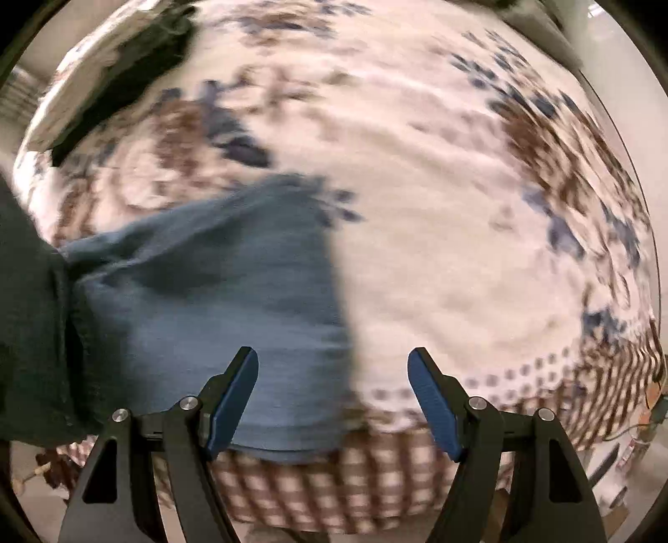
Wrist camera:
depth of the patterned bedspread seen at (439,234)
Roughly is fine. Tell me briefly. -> 185 mm or so.
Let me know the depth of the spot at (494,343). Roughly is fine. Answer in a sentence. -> The camera is 180 mm from the spot at (494,343).
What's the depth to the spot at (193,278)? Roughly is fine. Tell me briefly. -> 182 mm or so.
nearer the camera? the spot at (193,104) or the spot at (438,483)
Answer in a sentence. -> The spot at (438,483) is in front.
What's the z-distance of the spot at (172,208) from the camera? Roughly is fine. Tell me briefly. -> Close to 194 mm.
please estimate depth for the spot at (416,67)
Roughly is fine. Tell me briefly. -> 197 mm.
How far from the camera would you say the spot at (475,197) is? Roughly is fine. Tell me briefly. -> 186 mm.
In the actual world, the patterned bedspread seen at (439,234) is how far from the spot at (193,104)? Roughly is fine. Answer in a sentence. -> They're about 279 mm apart.
